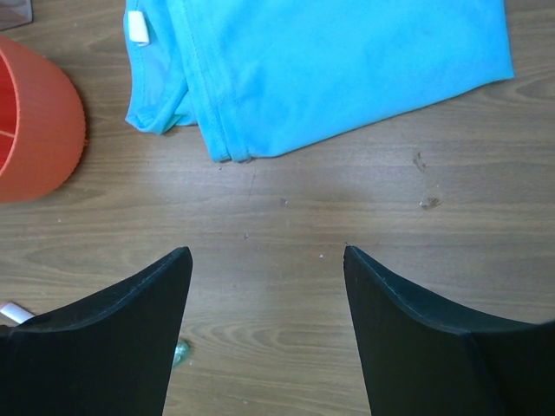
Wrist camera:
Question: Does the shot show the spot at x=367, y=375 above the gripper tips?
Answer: no

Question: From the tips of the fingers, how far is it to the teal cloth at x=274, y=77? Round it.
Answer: 8 inches

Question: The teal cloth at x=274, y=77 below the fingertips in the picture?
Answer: no

